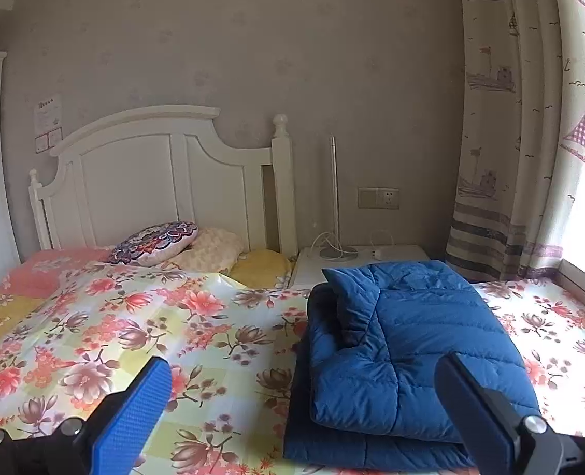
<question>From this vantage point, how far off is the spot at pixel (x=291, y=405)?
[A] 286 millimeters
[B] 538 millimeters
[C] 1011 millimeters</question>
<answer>[A]</answer>
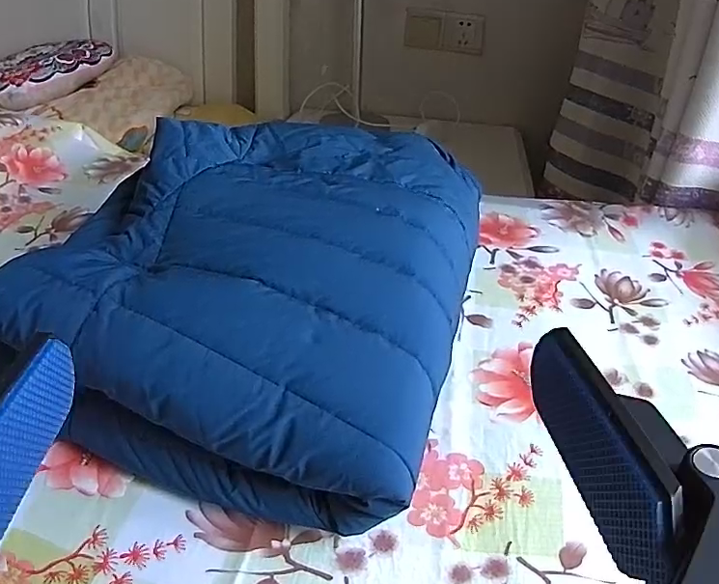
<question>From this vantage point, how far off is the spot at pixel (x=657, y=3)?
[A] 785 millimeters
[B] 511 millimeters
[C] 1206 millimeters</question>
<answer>[A]</answer>
